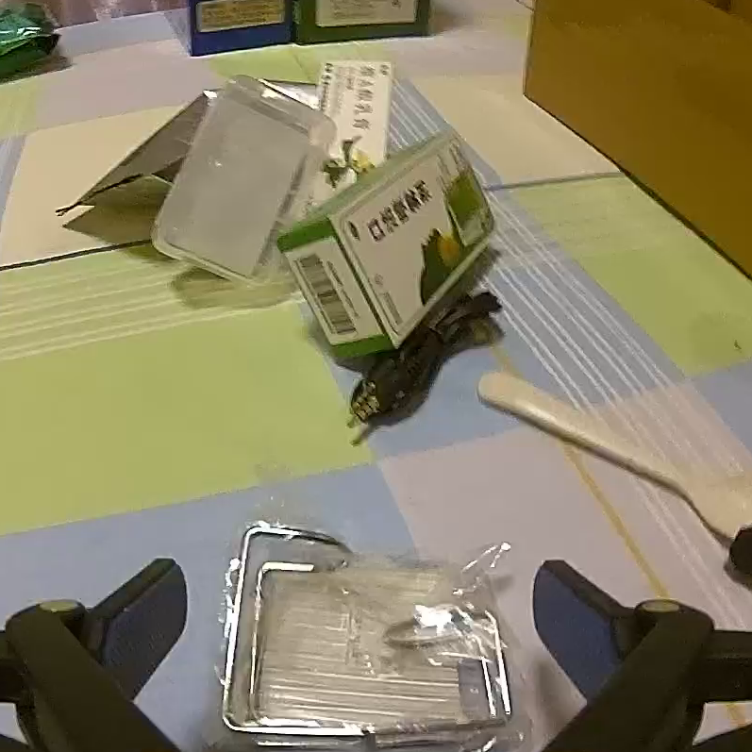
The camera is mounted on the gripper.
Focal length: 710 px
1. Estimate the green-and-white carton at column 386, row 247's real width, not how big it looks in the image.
5.9 cm.
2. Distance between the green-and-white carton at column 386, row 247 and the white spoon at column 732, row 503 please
16.1 cm.
